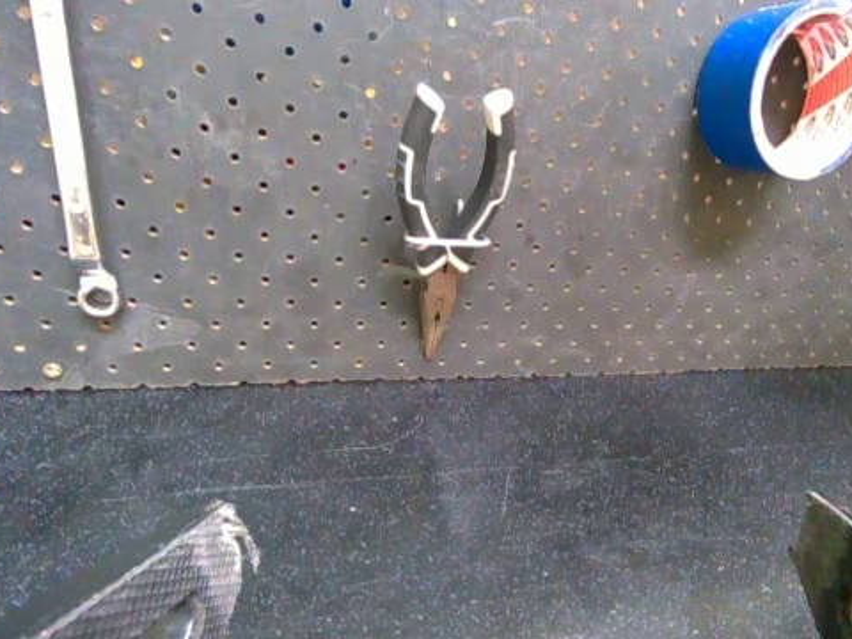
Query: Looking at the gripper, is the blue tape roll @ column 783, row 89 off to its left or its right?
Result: right
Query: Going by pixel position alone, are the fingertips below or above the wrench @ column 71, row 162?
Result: below
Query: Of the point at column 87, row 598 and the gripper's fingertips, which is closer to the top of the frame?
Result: the gripper's fingertips
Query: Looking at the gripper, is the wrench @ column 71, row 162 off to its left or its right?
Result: left
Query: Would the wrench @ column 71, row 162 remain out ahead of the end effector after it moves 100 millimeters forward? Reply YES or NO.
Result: YES
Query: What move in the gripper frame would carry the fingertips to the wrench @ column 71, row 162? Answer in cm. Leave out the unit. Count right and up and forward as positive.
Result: [-20.9, 2.3, 18.0]
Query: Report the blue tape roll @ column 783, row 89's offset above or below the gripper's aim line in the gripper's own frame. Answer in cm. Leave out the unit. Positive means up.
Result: 4.4
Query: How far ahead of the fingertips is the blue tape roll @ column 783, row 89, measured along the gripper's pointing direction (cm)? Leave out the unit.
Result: 31.8
